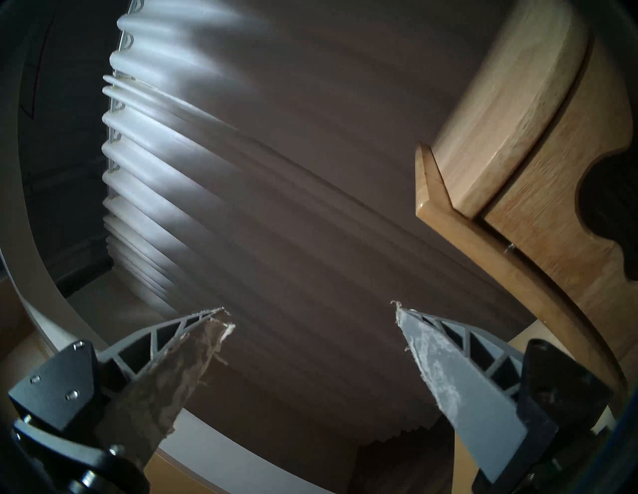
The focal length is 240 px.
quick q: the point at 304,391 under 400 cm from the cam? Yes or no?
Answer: yes
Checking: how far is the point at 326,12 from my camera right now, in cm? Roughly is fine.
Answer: 72 cm
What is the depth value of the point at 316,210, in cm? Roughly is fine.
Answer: 105 cm
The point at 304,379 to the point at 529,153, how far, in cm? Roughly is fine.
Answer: 182 cm
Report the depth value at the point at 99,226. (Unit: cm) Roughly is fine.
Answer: 195 cm
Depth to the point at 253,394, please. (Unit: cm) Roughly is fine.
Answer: 194 cm
